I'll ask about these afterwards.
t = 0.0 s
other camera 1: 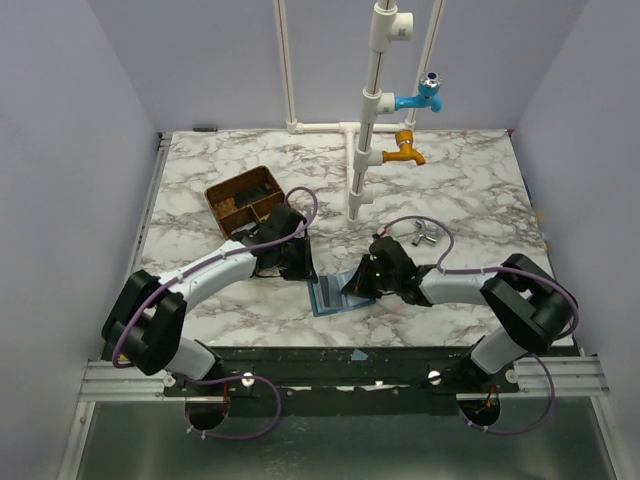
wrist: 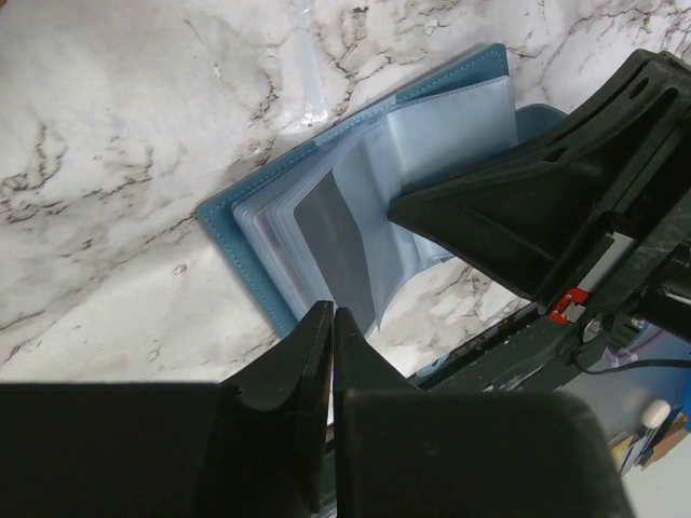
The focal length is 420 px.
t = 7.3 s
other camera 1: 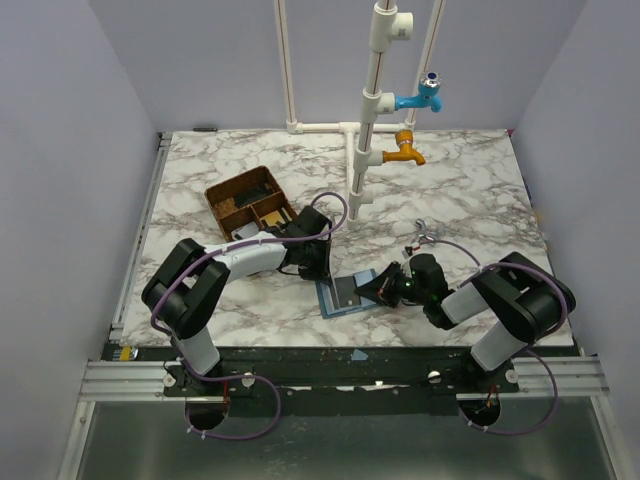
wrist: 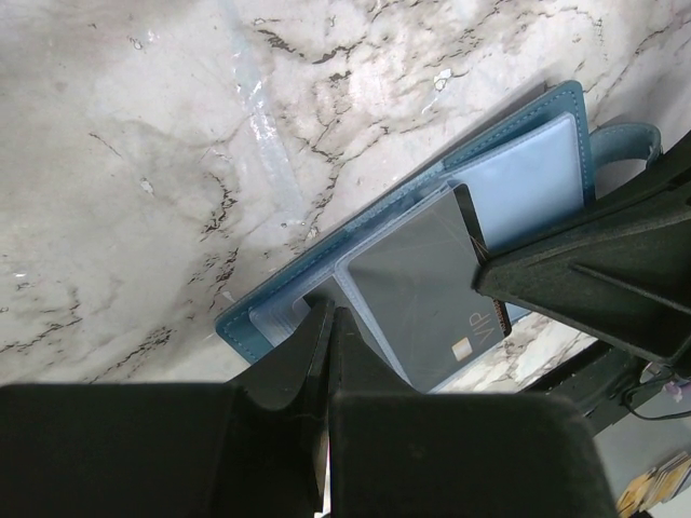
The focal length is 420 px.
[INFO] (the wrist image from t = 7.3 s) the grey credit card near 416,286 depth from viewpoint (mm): 165
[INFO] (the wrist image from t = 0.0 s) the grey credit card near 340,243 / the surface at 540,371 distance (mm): 303
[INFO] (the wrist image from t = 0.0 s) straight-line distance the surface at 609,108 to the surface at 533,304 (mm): 228
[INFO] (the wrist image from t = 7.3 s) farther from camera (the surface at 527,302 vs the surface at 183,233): surface at 527,302
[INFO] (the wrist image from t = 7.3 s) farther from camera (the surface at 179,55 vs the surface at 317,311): surface at 317,311
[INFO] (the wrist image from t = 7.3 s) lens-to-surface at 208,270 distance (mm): 137
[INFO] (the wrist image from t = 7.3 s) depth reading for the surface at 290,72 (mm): 118
